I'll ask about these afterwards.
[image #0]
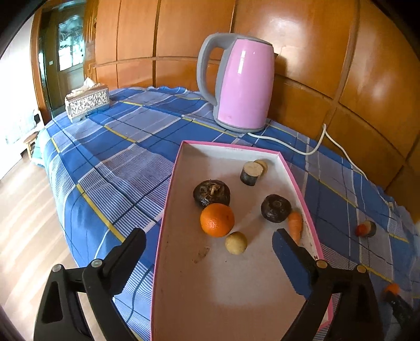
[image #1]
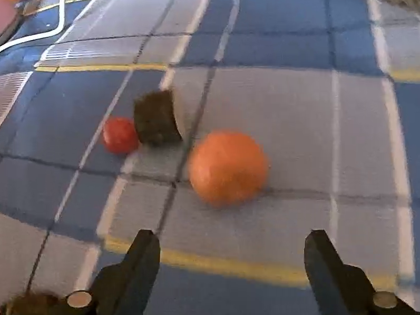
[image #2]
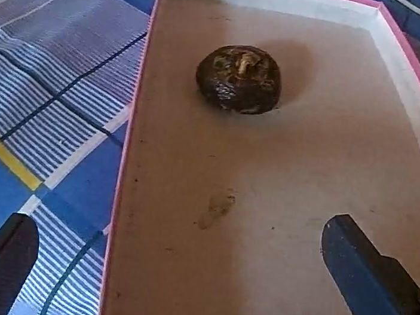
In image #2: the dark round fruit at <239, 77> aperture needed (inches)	1.9
